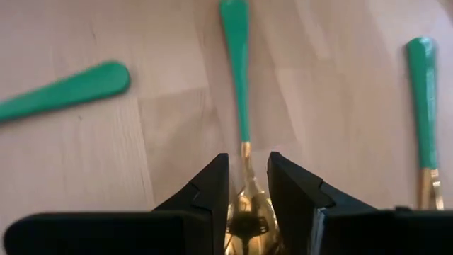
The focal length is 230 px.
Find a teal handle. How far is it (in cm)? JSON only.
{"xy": [102, 81], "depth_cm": 14.5}
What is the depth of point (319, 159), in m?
0.151
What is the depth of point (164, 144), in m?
0.142
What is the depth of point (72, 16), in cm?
15.7
